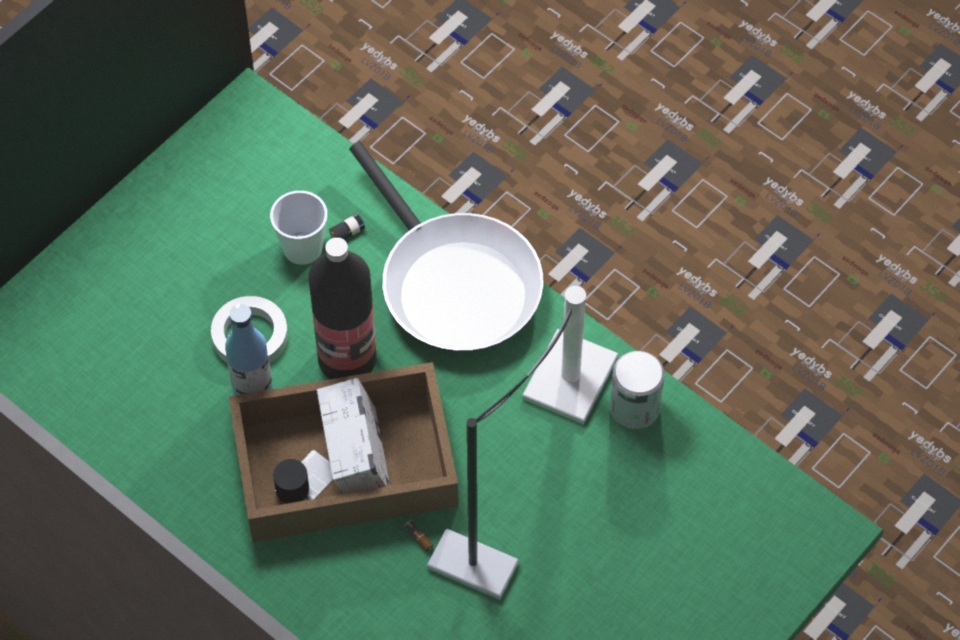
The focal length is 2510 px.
3D distance between the can at (636,389) and the surface at (330,396) = 0.44 m.
distance from the battery at (418,536) to the cup at (300,225) = 0.56 m.
further back: the surface at (344,11) or the battery at (418,536) = The surface at (344,11).
range to the surface at (564,394) = 3.70 m.
depth reading for the cup at (300,225) = 3.84 m.
depth at the can at (636,389) = 3.59 m.
the surface at (176,615) depth estimate = 3.45 m.
